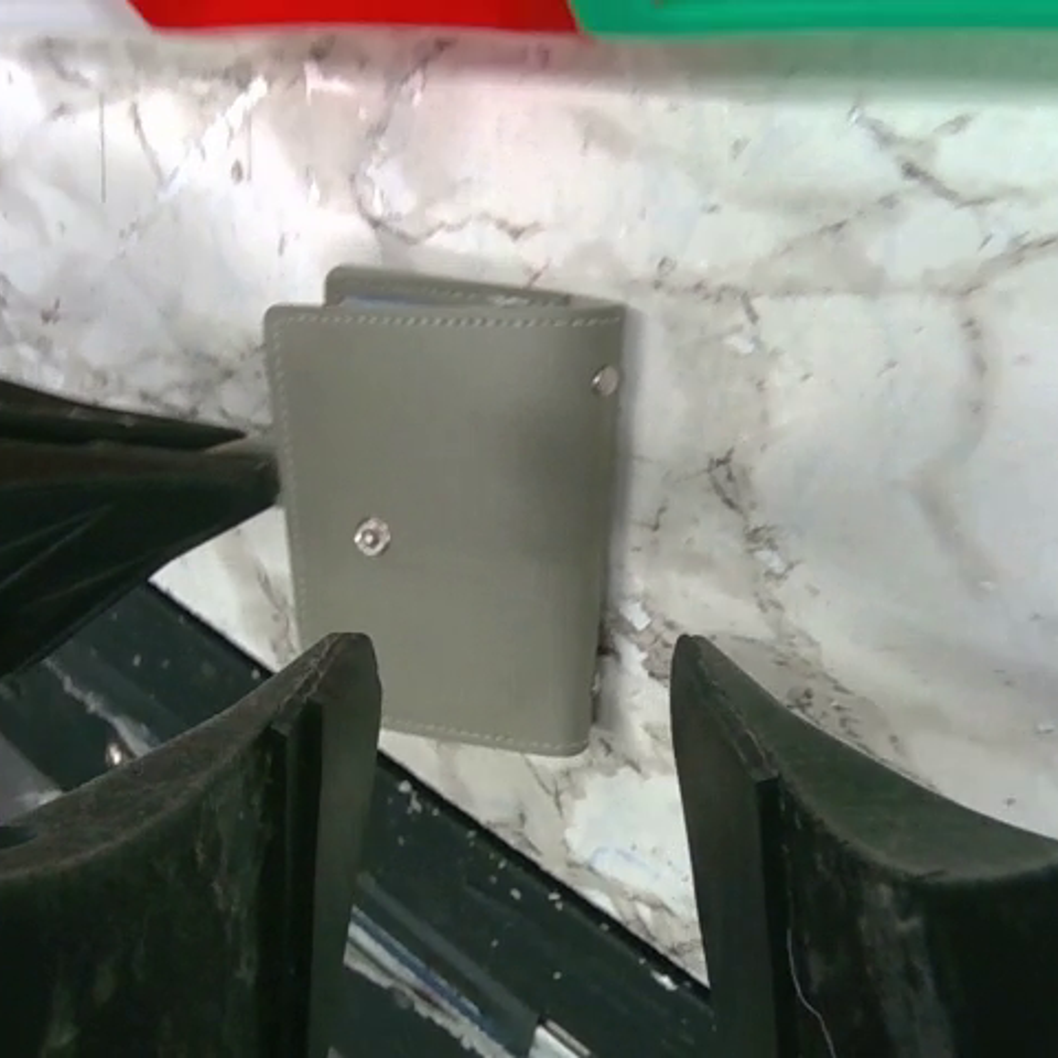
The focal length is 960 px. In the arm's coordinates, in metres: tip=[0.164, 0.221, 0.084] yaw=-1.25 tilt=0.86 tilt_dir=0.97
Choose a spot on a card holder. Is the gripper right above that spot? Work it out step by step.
Card holder: pixel (441, 380)
Spot straight below the gripper: (724, 557)
Offset right in the image ≈ -0.052 m
Offset up in the image ≈ 0.038 m
Image right, in the arm's axes = (cos(yaw), sin(yaw)) = (cos(-1.25), sin(-1.25)) = (0.315, -0.949)
Image up, in the arm's axes = (-sin(yaw), cos(yaw)) = (0.949, 0.315)
Move = offset right × image right + offset up × image up = -0.052 × (0.315, -0.949) + 0.038 × (0.949, 0.315) = (0.020, 0.061) m
Goal = tip + move = (0.164, 0.221) + (0.020, 0.061) = (0.184, 0.282) m
Length of the move = √(0.020² + 0.061²) = 0.064 m
Lined up (within 0.02 m)? 0.064 ≥ 0.02, so no
